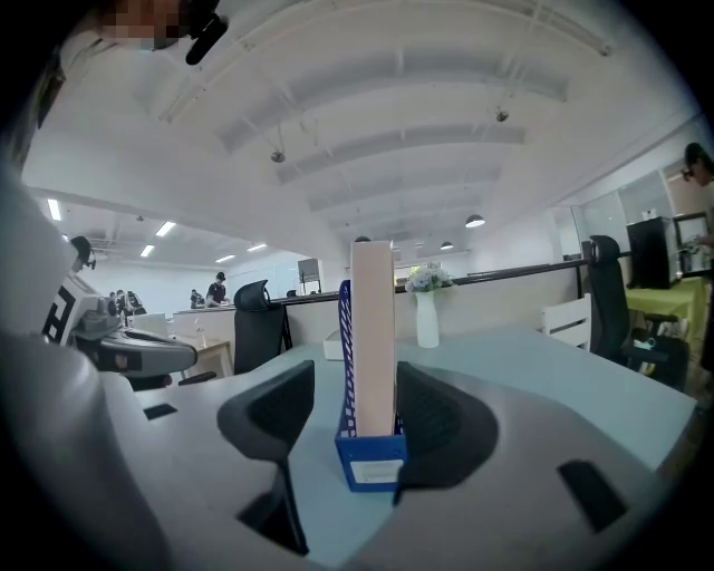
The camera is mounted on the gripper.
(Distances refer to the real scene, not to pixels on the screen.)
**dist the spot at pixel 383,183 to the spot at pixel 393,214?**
Around 1.3 m

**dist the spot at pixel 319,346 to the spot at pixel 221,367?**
Around 0.9 m

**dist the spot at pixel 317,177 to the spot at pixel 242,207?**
Around 1.7 m

